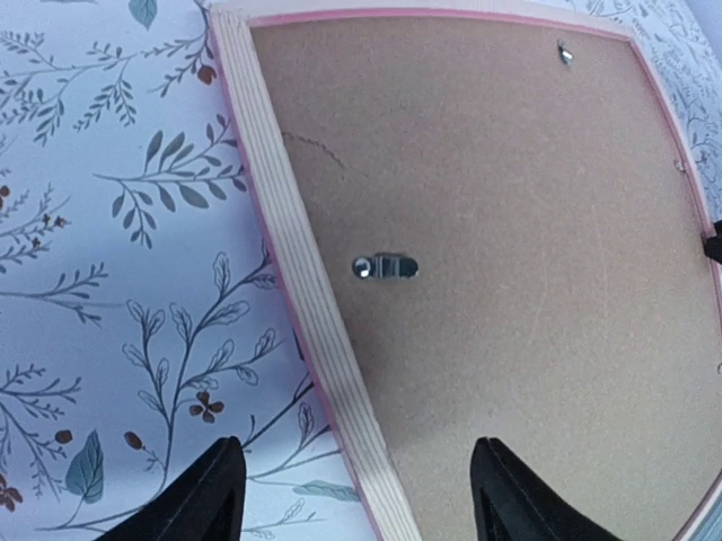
Operator: Tell me if the tool tip is pointed at the small metal turn clip located at [381, 265] with no more than 5 centimetres of miss. True or false?
Robot: True
Operator: How far must the jaws travel forward to reach the level of the small metal turn clip located at [381, 265] (centimetres)? Round it. Spell it out.
Robot: Seven centimetres
